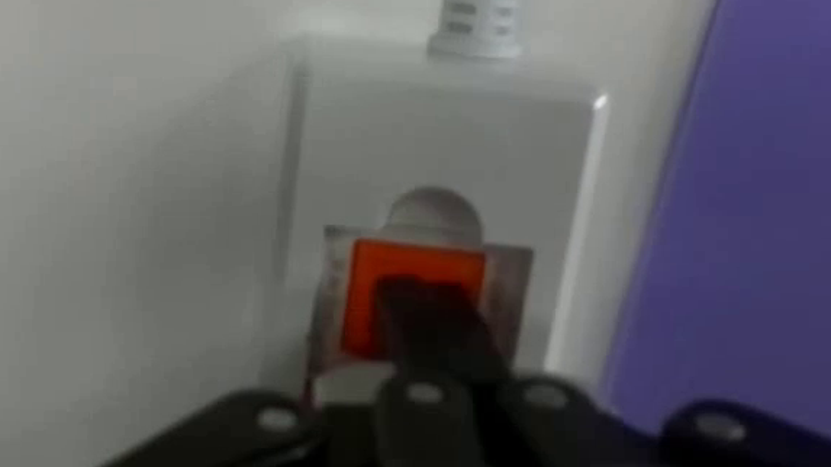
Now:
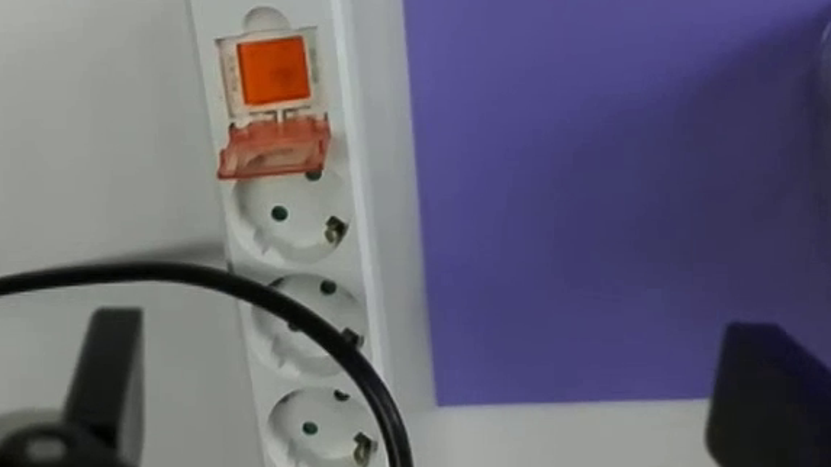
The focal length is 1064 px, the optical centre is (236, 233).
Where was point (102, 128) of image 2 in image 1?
[25, 291]
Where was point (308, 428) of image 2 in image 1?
out of view
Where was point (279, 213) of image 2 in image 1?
out of view
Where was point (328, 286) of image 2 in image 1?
out of view
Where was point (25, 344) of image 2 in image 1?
out of view
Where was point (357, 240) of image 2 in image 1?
out of view
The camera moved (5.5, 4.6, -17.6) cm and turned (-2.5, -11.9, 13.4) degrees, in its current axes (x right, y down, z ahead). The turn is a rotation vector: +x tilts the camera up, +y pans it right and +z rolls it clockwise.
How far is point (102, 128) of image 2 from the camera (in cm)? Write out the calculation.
In image 1: (25, 291)
Lens distortion: small
Without the rotation = (25, 291) rotated by (2.5, 11.9, -13.4) degrees = (260, 265)
Disparity in x = 260 − 102 = 158 px
Pixels from centre = 260 − 236 = 24 px
Depth = (focal length × move right − pixels from centre × move ahead) / disparity = (1064 × 5.5 − 24 × (-17.6)) / 158 = (5852 − (-422.4)) / 158 = 6274.4 / 158 = 39.7 cm
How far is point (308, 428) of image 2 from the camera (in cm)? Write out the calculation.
In image 1: out of view, so can't triangulate
Estimated depth ≈ 39.3 cm
